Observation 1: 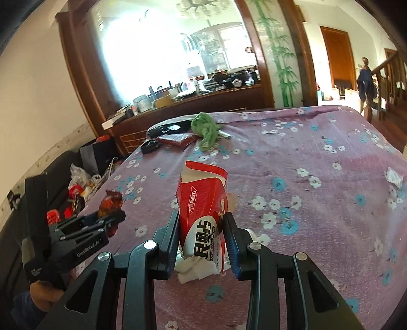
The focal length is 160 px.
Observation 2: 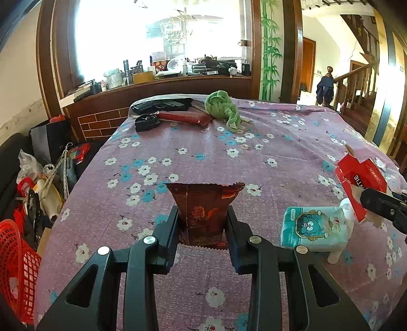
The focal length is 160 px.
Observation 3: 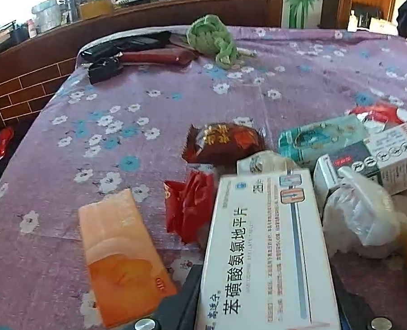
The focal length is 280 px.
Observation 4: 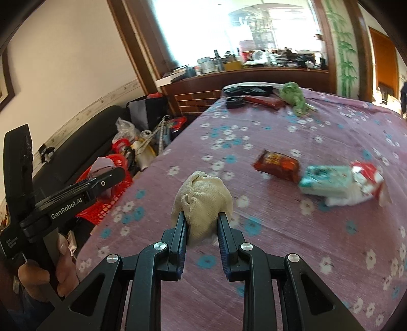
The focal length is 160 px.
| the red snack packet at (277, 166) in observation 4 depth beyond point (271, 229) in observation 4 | 0.038 m |
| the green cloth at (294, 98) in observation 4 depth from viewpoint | 0.366 m |
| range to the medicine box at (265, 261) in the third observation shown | 0.101 m |
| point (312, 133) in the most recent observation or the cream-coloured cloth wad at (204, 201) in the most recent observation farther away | Point (312, 133) in the most recent observation |
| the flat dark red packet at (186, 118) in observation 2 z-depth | 0.369 m |
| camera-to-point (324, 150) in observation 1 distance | 0.256 m |
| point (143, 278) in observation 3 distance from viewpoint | 0.145 m |
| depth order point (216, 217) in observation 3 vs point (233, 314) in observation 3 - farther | Point (216, 217) in observation 3 |
